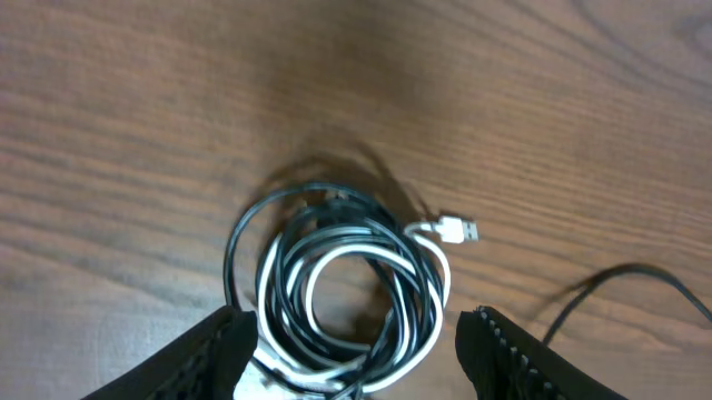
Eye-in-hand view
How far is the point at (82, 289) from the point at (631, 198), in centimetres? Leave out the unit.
35.8
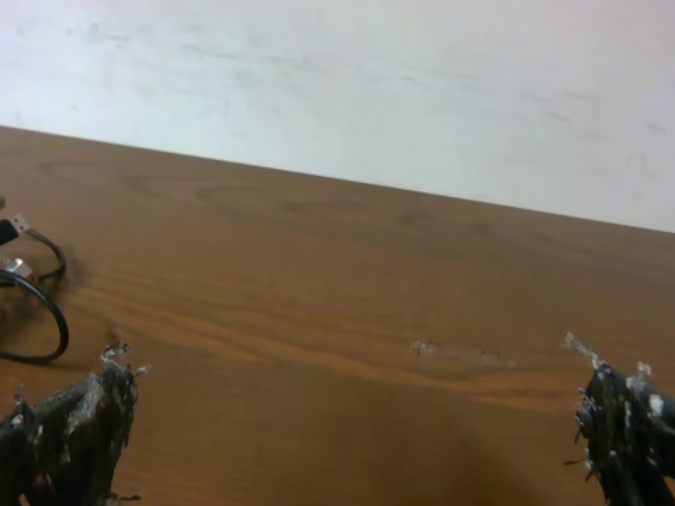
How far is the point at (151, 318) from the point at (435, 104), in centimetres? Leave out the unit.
40.2
